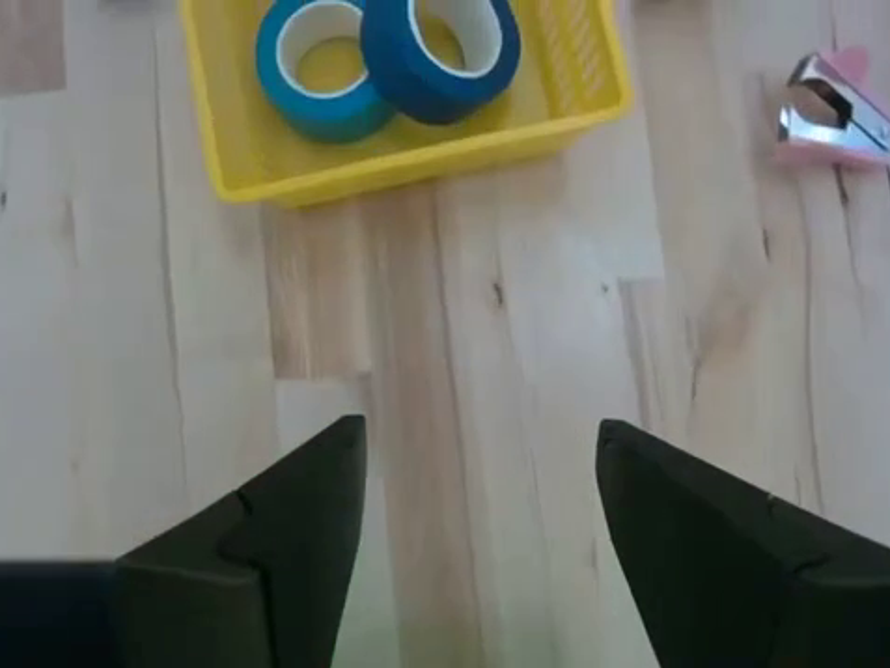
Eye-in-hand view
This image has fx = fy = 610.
<question>Nudging the pink staple remover at x=859, y=142 so it sits further from the image's vertical centre line means moving it which way, left or right? Format: JSON</question>
<answer>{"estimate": "right"}</answer>
<question>As the camera sees it, on which side, left or right, is the pink staple remover at x=859, y=142 free to be touched without a sideways swipe also catching the blue tape roll at x=435, y=92? Format: JSON</question>
<answer>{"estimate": "right"}</answer>
